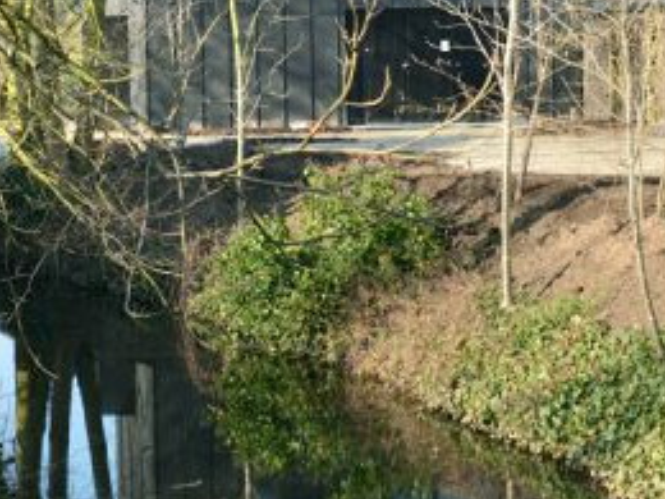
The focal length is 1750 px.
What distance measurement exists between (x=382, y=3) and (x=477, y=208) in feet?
27.1

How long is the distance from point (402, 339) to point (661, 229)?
2.01m

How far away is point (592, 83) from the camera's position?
18883 millimetres

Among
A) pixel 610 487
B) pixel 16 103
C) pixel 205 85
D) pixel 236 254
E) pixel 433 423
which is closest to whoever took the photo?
pixel 16 103

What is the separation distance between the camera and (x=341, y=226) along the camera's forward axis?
13486 millimetres

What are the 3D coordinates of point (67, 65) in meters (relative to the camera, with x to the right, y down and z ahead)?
(-0.97, -0.68, 6.37)

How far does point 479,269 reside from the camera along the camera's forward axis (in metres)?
13.3

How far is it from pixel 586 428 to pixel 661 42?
2721 mm

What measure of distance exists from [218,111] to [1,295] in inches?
185

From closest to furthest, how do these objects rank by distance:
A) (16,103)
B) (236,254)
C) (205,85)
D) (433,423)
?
(16,103), (433,423), (236,254), (205,85)

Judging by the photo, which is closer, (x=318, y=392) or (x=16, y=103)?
(x=16, y=103)

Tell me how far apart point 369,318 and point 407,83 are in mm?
10072

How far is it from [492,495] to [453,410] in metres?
1.39

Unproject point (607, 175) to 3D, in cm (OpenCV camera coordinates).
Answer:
(234, -64, 1501)

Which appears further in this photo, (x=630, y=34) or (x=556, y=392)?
(x=630, y=34)

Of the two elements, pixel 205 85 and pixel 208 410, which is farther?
pixel 205 85

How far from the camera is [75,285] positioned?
57.2ft

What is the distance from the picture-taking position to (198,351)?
15.0 meters

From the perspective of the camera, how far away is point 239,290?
14.5 metres

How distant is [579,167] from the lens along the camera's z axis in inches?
623

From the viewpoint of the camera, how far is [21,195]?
46.4 ft

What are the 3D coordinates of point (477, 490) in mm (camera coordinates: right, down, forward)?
(856, 1425, 10567)

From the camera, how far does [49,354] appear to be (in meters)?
14.9
